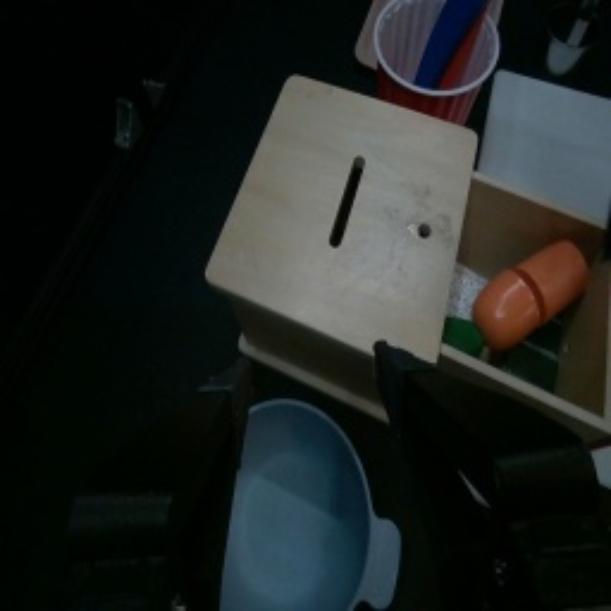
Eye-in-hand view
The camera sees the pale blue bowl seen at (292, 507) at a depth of 29.3 centimeters.
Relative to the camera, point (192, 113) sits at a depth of 42.8 centimeters.
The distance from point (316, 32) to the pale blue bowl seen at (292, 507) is 40.9 centimeters.
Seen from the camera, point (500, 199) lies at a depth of 26.8 centimeters.
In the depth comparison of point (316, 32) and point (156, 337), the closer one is point (156, 337).
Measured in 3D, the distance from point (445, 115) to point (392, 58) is 7.4 centimeters.
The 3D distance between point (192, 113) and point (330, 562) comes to 37.6 centimeters.
